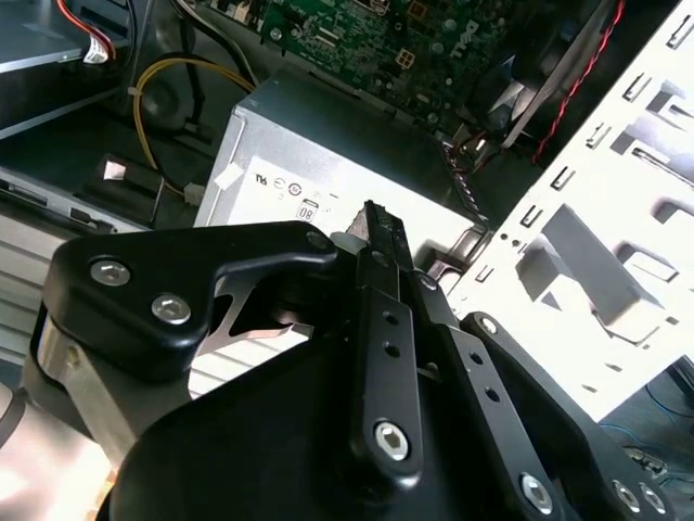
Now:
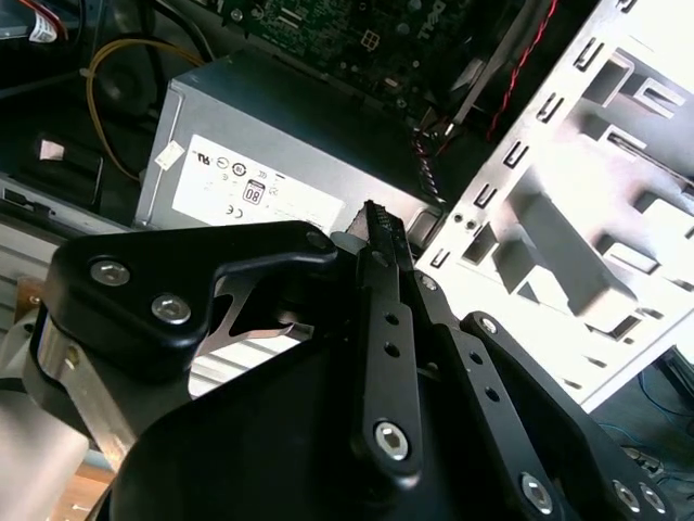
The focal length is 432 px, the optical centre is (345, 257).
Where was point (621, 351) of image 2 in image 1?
[637, 355]
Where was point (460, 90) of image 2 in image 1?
[499, 111]
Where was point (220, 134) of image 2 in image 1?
[279, 156]
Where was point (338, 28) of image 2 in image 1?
[374, 47]
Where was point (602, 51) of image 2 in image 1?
[650, 84]
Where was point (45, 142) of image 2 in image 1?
[109, 163]
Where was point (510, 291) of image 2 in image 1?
[533, 299]
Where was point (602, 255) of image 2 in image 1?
[623, 264]
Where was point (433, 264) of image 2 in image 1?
[477, 279]
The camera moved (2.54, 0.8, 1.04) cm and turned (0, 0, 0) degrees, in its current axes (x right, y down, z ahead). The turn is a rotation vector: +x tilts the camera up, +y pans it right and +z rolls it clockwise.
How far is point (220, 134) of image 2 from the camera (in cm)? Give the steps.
Same point in image 1: (279, 156)
Lens distortion: small
Corrected for the turn = (279, 156) rotated by (0, 0, 0) degrees = (279, 156)
Parallax in x = 279 - 220 = 59 px
Pixels from centre = 279 - 345 = -66 px
Depth = (focal length * move right - pixels from centre * move ahead) / parallax = (432 * 2.54 - (-66) * 1.04) / 59 = (1097.28 - (-68.64)) / 59 = 1165.92 / 59 = 19.8 cm
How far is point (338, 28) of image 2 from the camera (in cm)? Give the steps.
Same point in image 1: (374, 47)
Lens distortion: small
Corrected for the turn = (374, 47) rotated by (0, 0, 0) degrees = (374, 47)
Parallax in x = 374 - 338 = 36 px
Pixels from centre = 374 - 345 = 29 px
Depth = (focal length * move right - pixels from centre * move ahead) / parallax = (432 * 2.54 - 29 * 1.04) / 36 = (1097.28 - 30.16) / 36 = 1067.12 / 36 = 29.6 cm
